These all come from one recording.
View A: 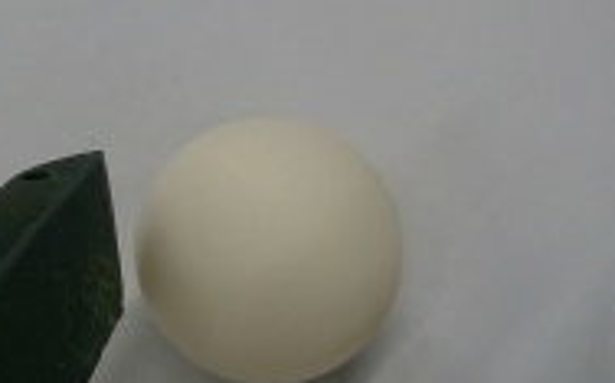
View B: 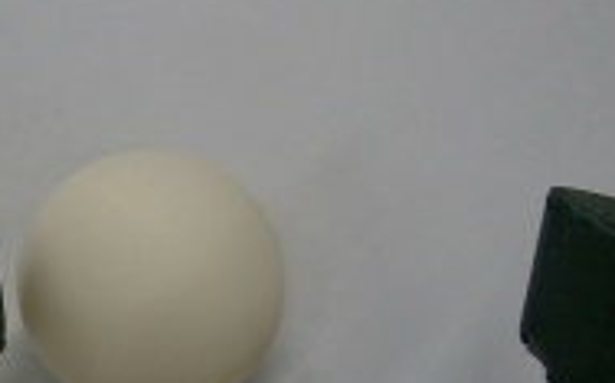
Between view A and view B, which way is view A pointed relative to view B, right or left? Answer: left
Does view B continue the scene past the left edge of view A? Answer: no
